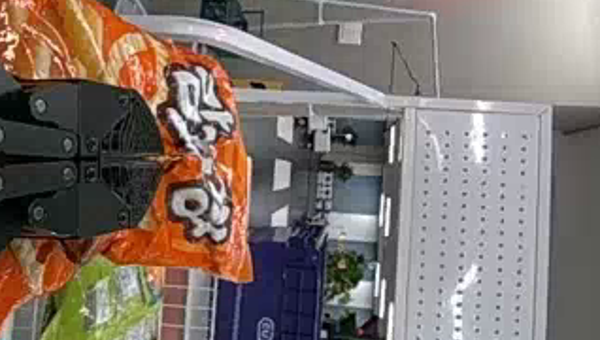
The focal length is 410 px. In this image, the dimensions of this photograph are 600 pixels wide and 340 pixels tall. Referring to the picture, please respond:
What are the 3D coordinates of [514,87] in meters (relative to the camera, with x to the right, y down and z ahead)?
(1.104, -0.424, 2.085)

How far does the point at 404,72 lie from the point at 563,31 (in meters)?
0.83

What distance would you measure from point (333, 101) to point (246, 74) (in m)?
1.77

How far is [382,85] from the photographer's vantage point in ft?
7.12

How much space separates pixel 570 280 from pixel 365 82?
181.2 cm

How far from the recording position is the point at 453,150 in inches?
21.28

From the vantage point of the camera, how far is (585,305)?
2369mm

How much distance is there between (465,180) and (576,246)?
2527mm

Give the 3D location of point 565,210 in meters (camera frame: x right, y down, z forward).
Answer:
(1.752, 0.268, 2.688)

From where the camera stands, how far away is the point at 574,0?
6.752 ft

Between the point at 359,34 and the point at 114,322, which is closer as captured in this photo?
the point at 114,322

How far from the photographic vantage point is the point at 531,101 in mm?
2073

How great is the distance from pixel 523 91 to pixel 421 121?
185.4cm

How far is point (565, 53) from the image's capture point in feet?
6.75

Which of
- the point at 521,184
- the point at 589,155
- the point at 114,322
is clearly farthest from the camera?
the point at 589,155

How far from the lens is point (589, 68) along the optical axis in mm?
2039

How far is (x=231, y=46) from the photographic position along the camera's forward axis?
0.34 m

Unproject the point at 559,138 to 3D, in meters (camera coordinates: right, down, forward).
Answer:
(1.825, -0.220, 2.849)

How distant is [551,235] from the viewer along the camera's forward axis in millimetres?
2815

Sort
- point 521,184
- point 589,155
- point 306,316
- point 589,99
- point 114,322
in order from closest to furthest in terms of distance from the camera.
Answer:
point 114,322 → point 521,184 → point 306,316 → point 589,99 → point 589,155

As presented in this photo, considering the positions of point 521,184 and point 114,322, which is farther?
point 521,184

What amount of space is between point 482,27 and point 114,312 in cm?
223.8

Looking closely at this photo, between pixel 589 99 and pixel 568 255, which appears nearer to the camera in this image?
pixel 589 99
